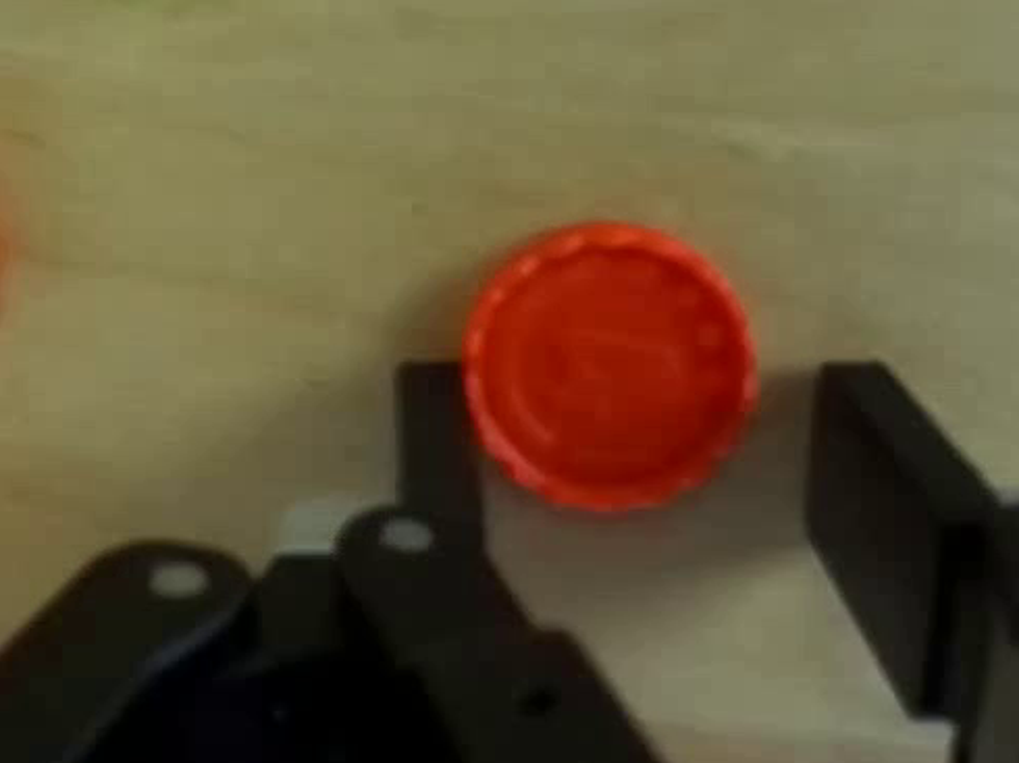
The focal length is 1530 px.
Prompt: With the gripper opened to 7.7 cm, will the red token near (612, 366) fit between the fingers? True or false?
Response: true

